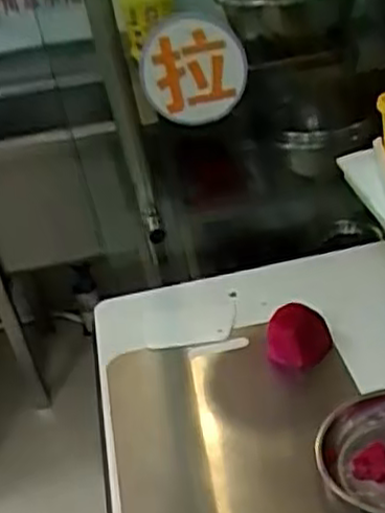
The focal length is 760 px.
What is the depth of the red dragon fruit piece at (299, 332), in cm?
98.9
